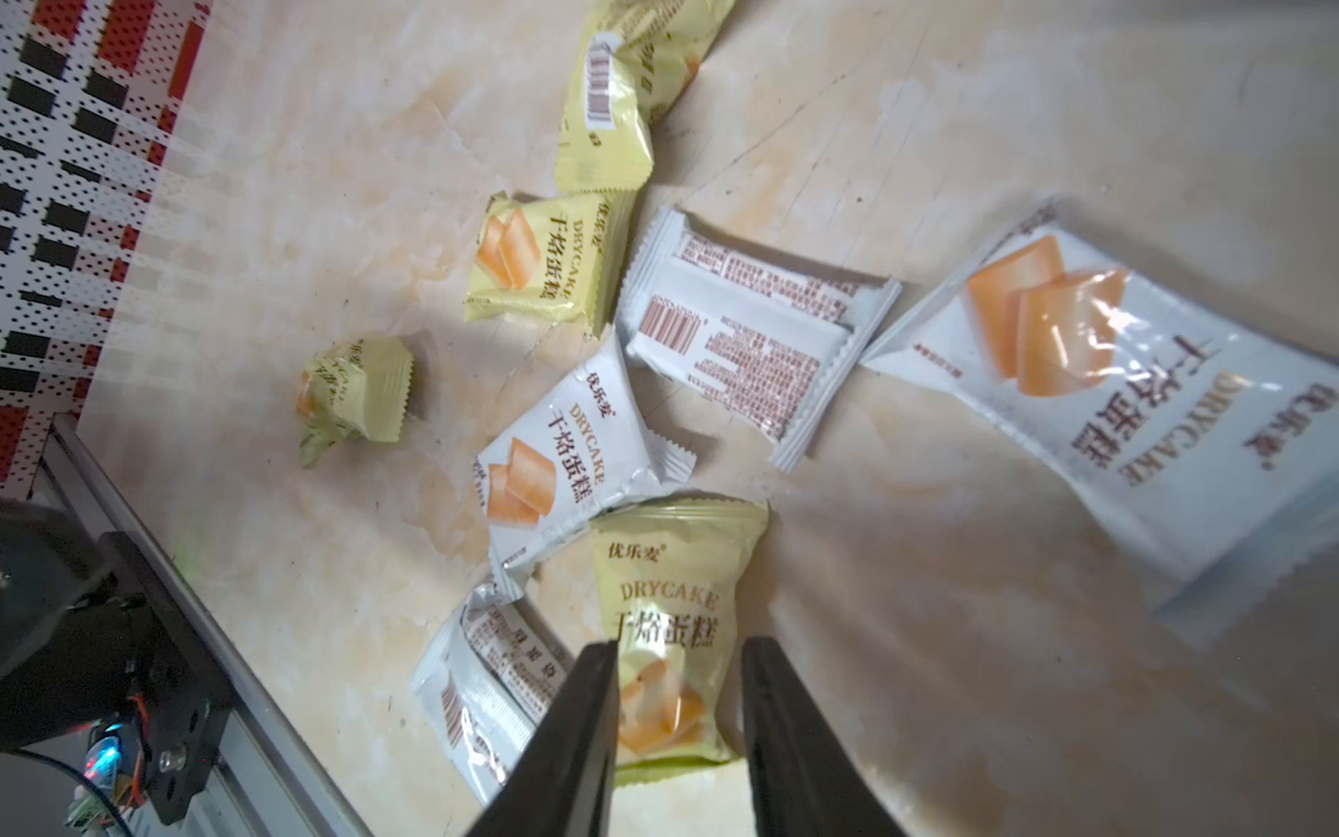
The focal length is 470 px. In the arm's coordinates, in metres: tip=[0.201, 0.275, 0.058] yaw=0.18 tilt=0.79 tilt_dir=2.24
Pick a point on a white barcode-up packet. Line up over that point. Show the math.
White barcode-up packet: pixel (755, 333)
Where the gripper would land: (723, 647)
Offset right in the picture ≈ 0.009 m
Offset up in the picture ≈ 0.080 m
Picture right, in the arm's axes = (cos(yaw), sin(yaw)) = (cos(0.18), sin(0.18)) = (0.984, 0.179)
Picture up, in the arm's axes = (-sin(yaw), cos(yaw)) = (-0.179, 0.984)
Move = offset right * picture right + offset up * picture up = 0.009 * (0.984, 0.179) + 0.080 * (-0.179, 0.984) = (-0.005, 0.080) m
Goal = tip + move = (0.201, 0.275) + (-0.005, 0.080) = (0.196, 0.355) m
Length of the move = sqrt((-0.005)^2 + 0.080^2) = 0.080 m
Lined up before moving (within 0.02 m)? 0.080 >= 0.02, so no
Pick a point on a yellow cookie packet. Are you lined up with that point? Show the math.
Yellow cookie packet: pixel (644, 39)
Where the gripper would land: (723, 647)
Offset right in the picture ≈ -0.019 m
Offset up in the picture ≈ 0.171 m
Picture right, in the arm's axes = (cos(yaw), sin(yaw)) = (cos(0.18), sin(0.18)) = (0.984, 0.179)
Picture up, in the arm's axes = (-sin(yaw), cos(yaw)) = (-0.179, 0.984)
Move = offset right * picture right + offset up * picture up = -0.019 * (0.984, 0.179) + 0.171 * (-0.179, 0.984) = (-0.049, 0.165) m
Goal = tip + move = (0.201, 0.275) + (-0.049, 0.165) = (0.152, 0.440) m
Length of the move = sqrt((-0.049)^2 + 0.165^2) = 0.172 m
Lined up (within 0.02 m)? 0.172 >= 0.02, so no
